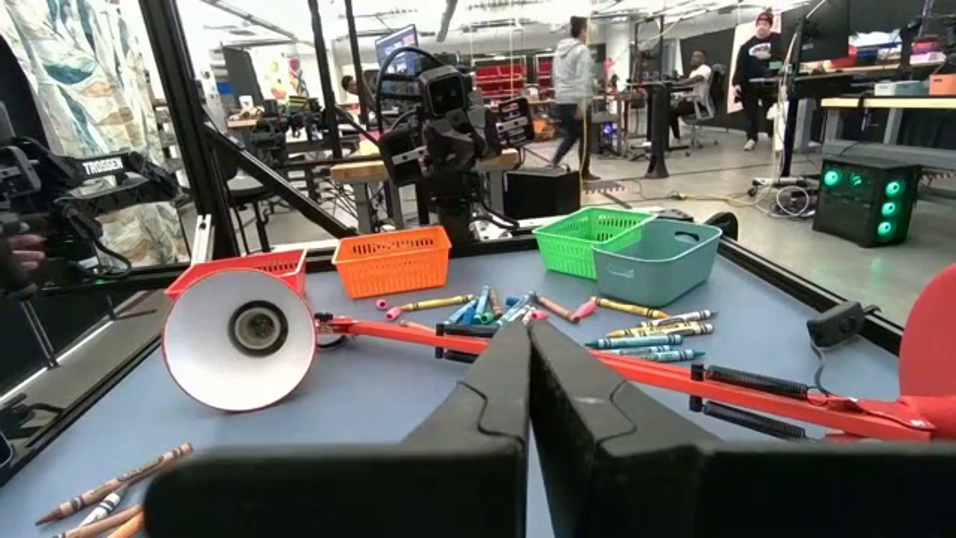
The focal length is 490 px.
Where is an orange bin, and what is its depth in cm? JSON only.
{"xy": [393, 262], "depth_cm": 62.2}
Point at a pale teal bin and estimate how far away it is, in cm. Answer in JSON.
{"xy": [652, 269], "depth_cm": 50.6}
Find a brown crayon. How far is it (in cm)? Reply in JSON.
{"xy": [94, 495], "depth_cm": 32.3}
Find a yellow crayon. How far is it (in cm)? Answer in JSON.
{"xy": [632, 308], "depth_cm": 52.1}
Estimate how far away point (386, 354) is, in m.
0.477
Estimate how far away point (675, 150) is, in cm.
533.5
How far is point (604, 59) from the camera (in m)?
4.823
